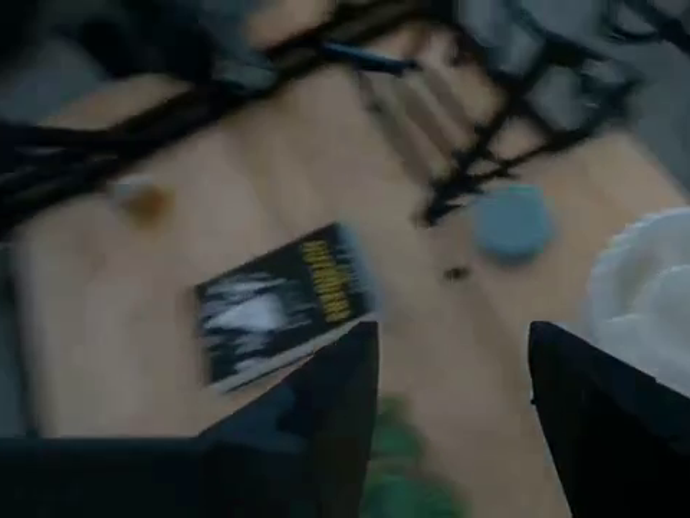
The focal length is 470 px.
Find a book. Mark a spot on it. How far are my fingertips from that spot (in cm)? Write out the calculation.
Where the fingertips would meet: pixel (453, 342), depth ≈ 10.9 cm
Book: pixel (279, 307), depth ≈ 56.8 cm
Forward = object depth - fingertip depth = 56.8 - 10.9 = 45.9 cm
Right of the fingertips ≈ -16.6 cm
Down from the fingertips ≈ 3.6 cm
Distance = √(forward² + right² + down²) = √(45.9² + (-16.6)² + 3.6²) = 48.9 cm
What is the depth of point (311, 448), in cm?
5.8
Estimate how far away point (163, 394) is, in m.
0.573
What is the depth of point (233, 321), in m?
0.569
